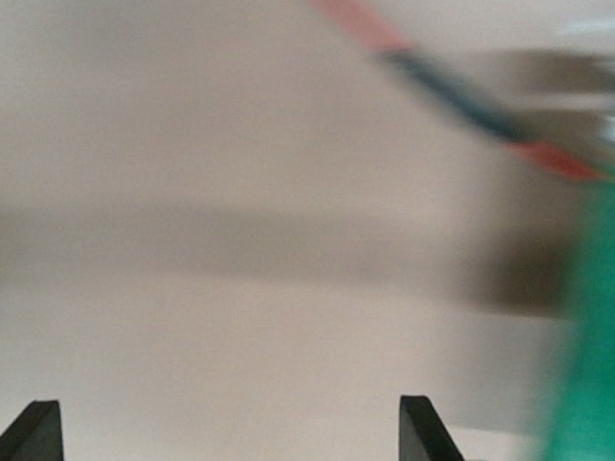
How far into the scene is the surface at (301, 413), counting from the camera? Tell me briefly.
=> Roughly 30.5 cm.
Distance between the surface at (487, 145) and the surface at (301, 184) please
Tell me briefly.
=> Estimated: 7.6 cm.
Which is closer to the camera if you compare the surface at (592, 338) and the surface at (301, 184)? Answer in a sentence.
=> The surface at (592, 338) is closer.
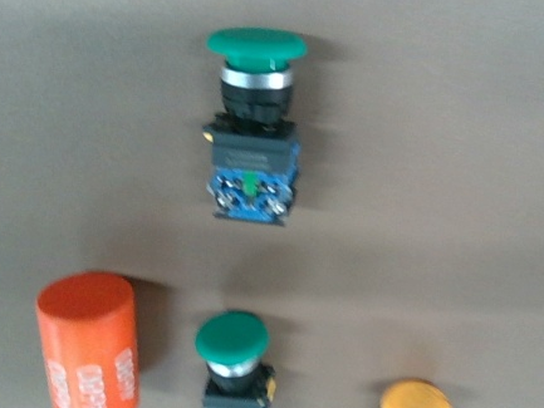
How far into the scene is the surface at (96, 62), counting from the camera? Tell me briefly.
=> Roughly 23.3 cm.
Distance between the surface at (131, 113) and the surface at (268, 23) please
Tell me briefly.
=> Estimated: 7.7 cm.
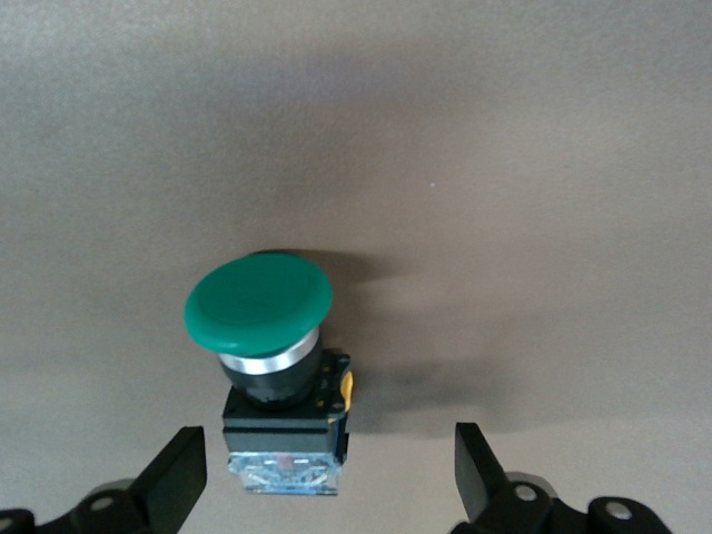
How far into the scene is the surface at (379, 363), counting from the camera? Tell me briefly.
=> Roughly 14.8 cm.
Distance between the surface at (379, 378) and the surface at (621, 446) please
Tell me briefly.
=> Estimated: 9.6 cm.
